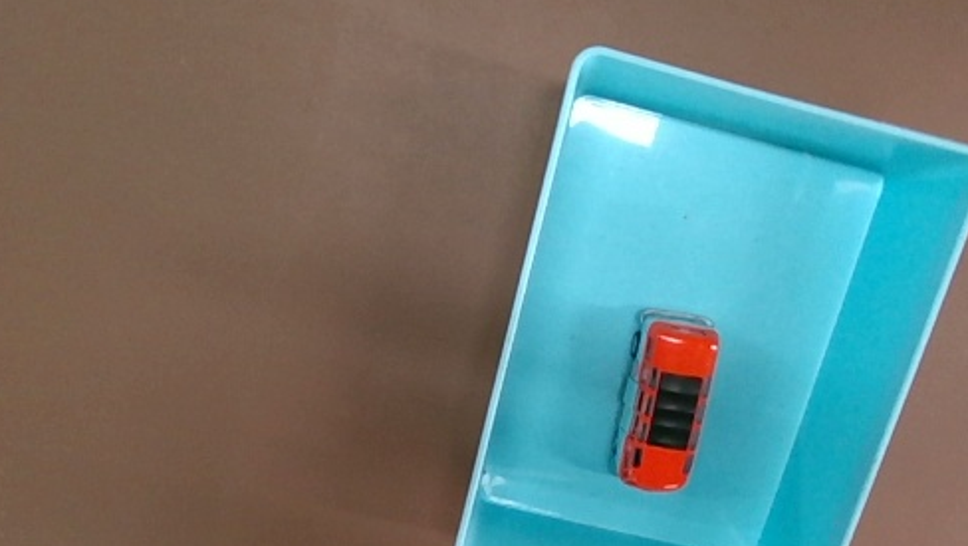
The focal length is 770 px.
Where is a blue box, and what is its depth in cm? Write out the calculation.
Pixel: (796, 223)
Edges: (513, 307), (898, 410)
Apparent size = √((898 - 513)² + (410 - 307)²) = 399 px
Real size ≈ 25.6 cm
Depth = focal length · real size / apparent size = 770 · 25.6 / 399 = 49.4 cm
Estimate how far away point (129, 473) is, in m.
0.56
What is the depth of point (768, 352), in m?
0.55
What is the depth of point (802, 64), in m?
0.50
